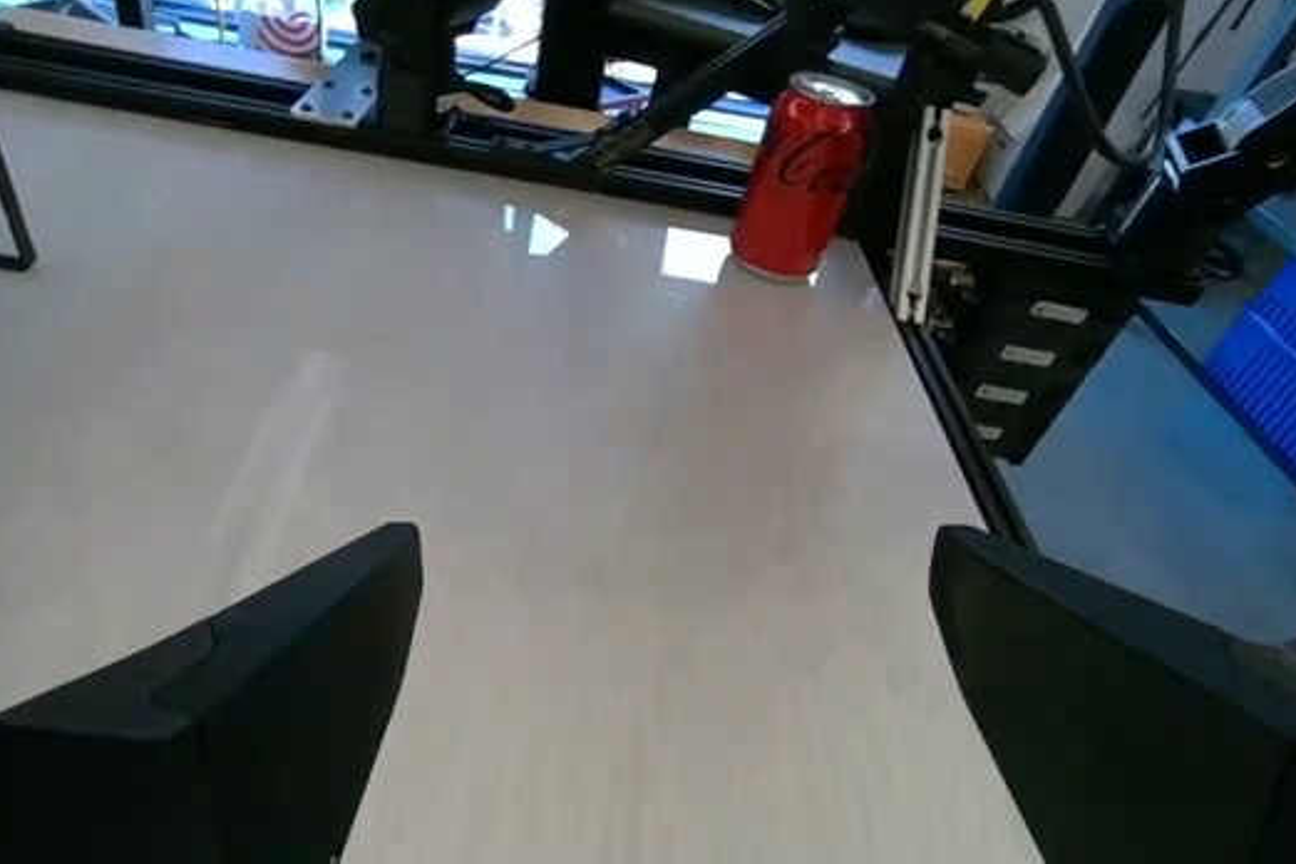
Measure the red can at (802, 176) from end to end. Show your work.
True span ≈ 13.4 cm
Opposite edges: (768, 276), (838, 77)
Span in pixels = √((838 − 768)² + (276 − 77)²) = 211 px
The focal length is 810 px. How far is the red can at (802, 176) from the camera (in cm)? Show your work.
Distance = focal length × true span ÷ span in pixels = 810 × 13.4 ÷ 211 = 51.4 cm
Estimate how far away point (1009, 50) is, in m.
0.453
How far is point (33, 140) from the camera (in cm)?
53.3
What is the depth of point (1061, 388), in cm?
70.3
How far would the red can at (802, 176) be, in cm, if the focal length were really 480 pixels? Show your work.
Distance = focal length × true span ÷ span in pixels = 480 × 13.4 ÷ 211 = 30.5 cm
